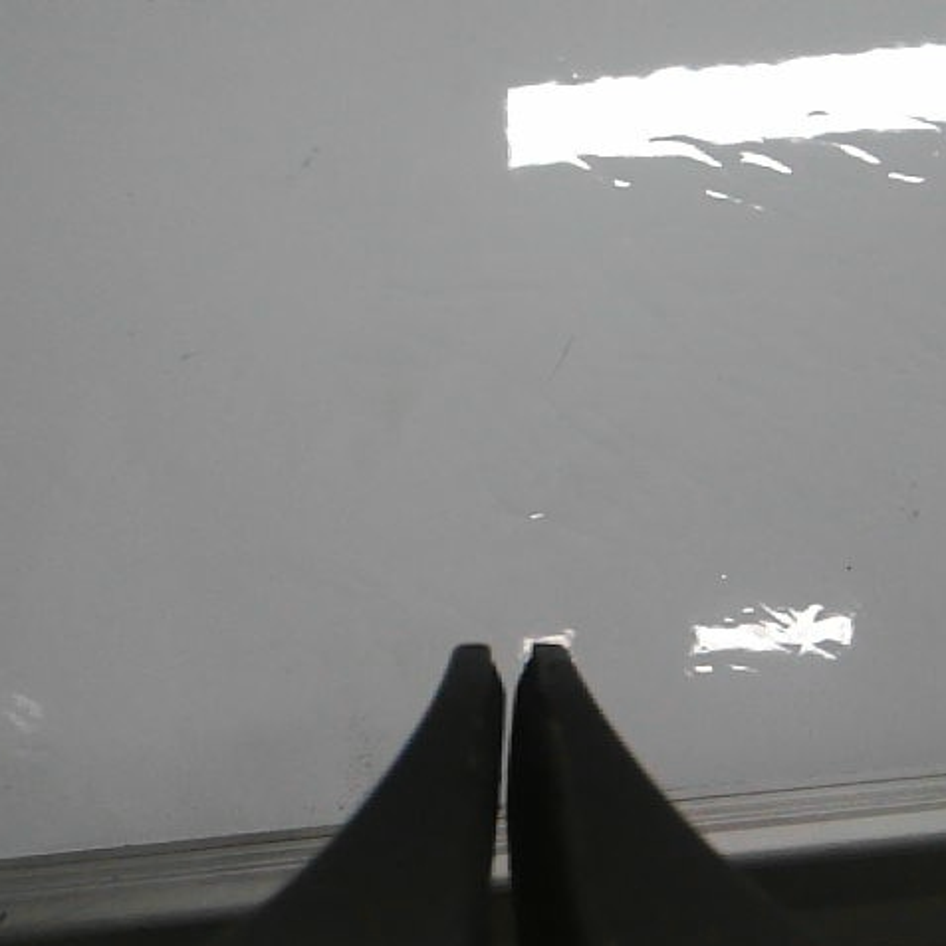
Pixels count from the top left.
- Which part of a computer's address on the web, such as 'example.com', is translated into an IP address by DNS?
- DNS translates the domain name into an IP address.
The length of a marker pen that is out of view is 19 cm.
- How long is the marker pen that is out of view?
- The marker pen is 19 cm long.
- What depth does the camera see the board near (x=367, y=355) at? A rough figure will do. Tell me briefly.
- Somewhere near 289 millimeters.
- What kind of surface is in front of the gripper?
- A smooth, glossy, whiteboard-like surface
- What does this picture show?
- Two dark gripper fingers point toward a glossy grey-white surface with bright light reflections and a ledge along its lower edge.
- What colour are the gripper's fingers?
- The gripper's fingers are black.
